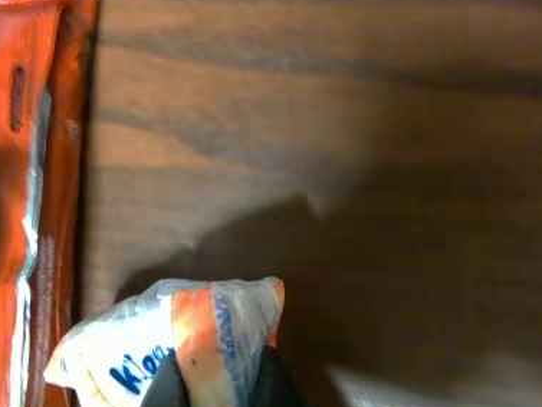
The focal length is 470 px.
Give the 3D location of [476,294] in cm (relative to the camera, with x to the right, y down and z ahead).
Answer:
(3.9, 1.8, 9.5)

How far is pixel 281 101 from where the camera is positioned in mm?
102

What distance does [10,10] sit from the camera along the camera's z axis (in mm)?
103

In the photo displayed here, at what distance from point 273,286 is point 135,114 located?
54 mm

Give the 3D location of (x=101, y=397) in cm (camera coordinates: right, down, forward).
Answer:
(-3.4, 4.0, 9.0)

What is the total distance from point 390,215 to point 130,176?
2.41 inches

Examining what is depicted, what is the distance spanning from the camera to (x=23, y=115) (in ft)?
0.33

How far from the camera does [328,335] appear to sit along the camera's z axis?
103mm

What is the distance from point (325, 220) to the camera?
0.10 m

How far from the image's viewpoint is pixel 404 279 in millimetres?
98

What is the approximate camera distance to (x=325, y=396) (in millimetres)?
104

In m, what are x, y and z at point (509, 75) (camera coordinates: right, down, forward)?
(0.042, -0.023, 0.090)

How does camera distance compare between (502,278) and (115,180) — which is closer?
(502,278)

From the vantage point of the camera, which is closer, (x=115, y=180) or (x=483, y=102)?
(x=483, y=102)

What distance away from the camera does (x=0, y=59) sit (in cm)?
10.1

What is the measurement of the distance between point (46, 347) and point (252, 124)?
0.240 ft

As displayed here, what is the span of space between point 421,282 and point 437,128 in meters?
0.03

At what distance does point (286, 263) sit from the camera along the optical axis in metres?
0.10

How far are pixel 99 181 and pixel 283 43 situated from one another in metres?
0.06

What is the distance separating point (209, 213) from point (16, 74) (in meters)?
0.05

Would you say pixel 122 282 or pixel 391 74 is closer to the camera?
pixel 391 74
